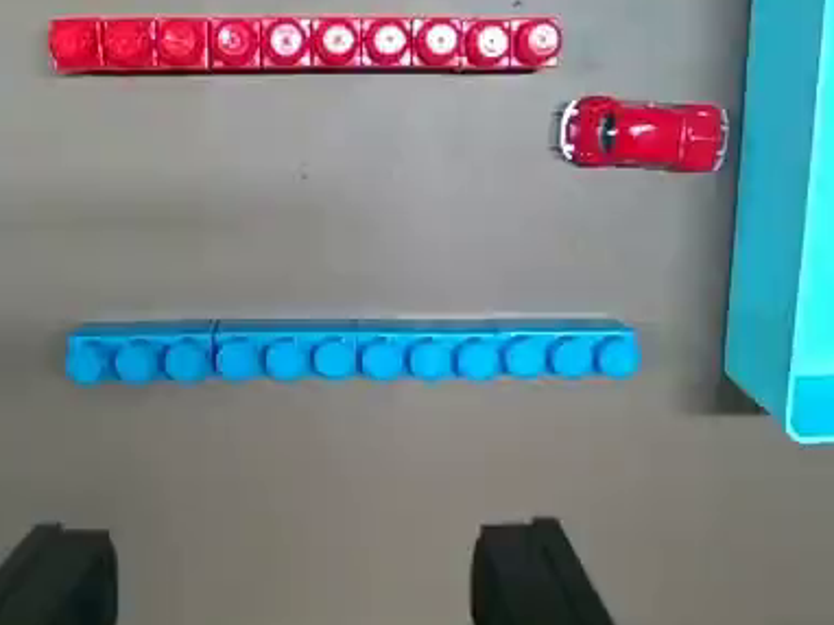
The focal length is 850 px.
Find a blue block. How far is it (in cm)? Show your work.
Location: (186, 352)
Endpoints: (68, 353), (638, 349)
Apparent size = sqrt((638 - 68)^2 + (353 - 349)^2) = 570 px
True size: about 37.1 cm
Depth = focal length * true size / apparent size = 850 * 37.1 / 570 = 55.3 cm
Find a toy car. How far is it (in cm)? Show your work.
Location: (603, 134)
Endpoints: (558, 128), (726, 139)
Apparent size = sqrt((726 - 558)^2 + (139 - 128)^2) = 168 px
True size: about 10.9 cm
Depth = focal length * true size / apparent size = 850 * 10.9 / 168 = 55.1 cm
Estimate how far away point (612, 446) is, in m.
0.623
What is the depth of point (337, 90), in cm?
56.3
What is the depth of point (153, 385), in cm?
59.5
